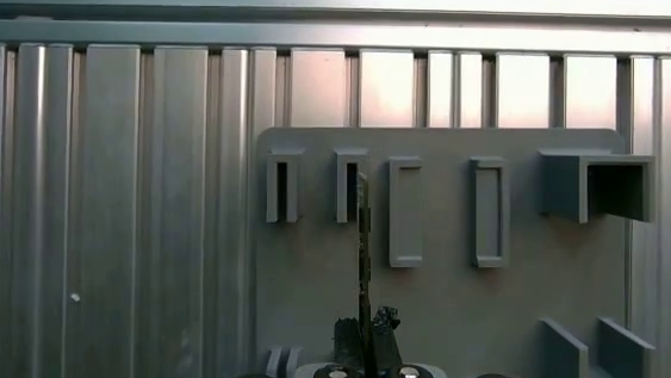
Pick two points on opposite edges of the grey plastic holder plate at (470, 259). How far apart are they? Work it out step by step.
Real span ≈ 20.9 cm
Opposite edges: (256, 254), (624, 256)
Apparent span = sqrt((624 - 256)^2 + (256 - 254)^2) = 368 px
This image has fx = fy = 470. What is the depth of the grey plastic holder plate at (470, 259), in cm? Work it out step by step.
Distance = focal length * real span / apparent span = 470 * 20.9 / 368 = 26.7 cm
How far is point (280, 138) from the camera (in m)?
0.266
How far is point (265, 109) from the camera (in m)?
0.272
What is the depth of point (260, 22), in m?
0.281
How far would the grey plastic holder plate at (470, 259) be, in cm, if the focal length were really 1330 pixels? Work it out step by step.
Distance = focal length * real span / apparent span = 1330 * 20.9 / 368 = 75.5 cm
